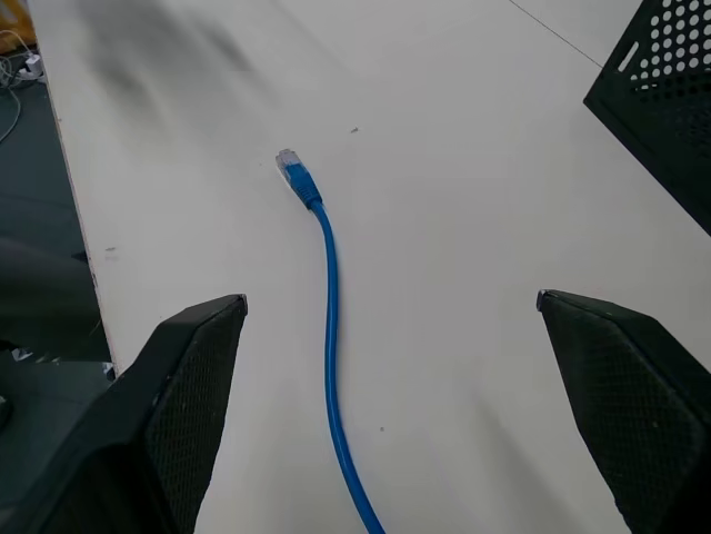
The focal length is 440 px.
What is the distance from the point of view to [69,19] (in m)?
0.32

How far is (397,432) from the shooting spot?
17.3cm

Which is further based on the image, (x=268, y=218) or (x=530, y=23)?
(x=530, y=23)

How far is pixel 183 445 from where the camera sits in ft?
0.22

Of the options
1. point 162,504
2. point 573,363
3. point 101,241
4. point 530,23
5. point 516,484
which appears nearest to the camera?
point 162,504

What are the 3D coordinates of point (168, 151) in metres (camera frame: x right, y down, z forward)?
(-0.107, -0.067, 0.256)

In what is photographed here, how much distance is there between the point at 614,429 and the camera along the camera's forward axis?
7.4 cm

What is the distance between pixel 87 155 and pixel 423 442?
23.8 cm

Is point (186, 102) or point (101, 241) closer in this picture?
point (101, 241)

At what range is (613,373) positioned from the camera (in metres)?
0.07

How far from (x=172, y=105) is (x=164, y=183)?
68 millimetres

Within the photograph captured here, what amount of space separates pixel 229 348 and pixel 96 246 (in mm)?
165

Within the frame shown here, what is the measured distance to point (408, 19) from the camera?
0.35 m

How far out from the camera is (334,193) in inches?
9.64

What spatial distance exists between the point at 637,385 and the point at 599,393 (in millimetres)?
11

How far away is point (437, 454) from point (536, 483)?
3.7 cm

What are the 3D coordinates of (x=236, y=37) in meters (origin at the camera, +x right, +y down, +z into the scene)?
(-0.085, -0.170, 0.323)

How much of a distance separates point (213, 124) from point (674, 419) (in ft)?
0.89

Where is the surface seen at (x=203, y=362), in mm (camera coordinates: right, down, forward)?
(-25, 16, 75)

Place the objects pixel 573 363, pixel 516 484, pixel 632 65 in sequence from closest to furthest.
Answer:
pixel 573 363
pixel 516 484
pixel 632 65

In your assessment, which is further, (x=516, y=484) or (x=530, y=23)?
(x=530, y=23)

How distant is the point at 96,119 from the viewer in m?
0.27

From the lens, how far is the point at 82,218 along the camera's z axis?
22.7 centimetres
